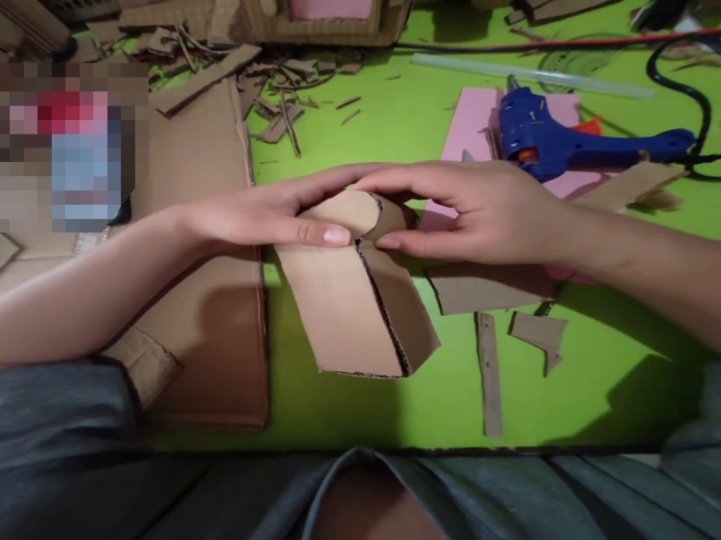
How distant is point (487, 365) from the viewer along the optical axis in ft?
0.69

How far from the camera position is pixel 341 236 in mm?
127

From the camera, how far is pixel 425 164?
0.399 ft

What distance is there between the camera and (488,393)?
0.691 feet

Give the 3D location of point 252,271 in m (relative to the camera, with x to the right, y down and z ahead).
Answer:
(-0.099, 0.002, 0.199)

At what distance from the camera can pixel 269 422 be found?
19.0 centimetres

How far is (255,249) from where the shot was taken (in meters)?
0.20

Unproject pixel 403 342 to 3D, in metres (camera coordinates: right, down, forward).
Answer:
(0.022, 0.051, 0.134)

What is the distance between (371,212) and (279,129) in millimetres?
191

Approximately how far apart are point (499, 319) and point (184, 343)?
0.897 ft

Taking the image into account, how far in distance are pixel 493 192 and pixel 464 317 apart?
5.60 inches

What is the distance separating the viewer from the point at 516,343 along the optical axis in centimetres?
21.7

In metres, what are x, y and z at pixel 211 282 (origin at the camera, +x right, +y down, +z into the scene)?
(-0.139, 0.016, 0.197)

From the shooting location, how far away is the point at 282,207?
0.14 meters

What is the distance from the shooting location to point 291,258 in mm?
159

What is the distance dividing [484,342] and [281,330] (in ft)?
0.56
